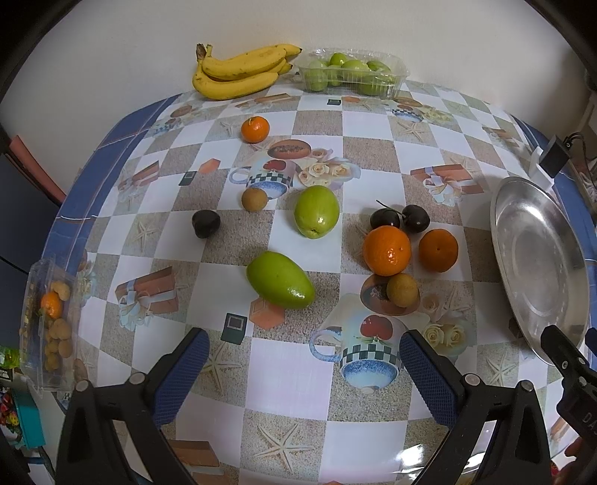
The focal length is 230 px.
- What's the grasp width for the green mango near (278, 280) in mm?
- 35 millimetres.
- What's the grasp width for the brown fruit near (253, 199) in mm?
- 26 millimetres.
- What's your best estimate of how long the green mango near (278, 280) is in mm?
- 52 millimetres.
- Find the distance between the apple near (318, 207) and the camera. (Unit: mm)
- 182 millimetres.
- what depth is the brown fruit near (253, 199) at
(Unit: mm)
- 208 millimetres.
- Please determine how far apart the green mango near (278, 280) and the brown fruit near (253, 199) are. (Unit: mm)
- 91 millimetres.
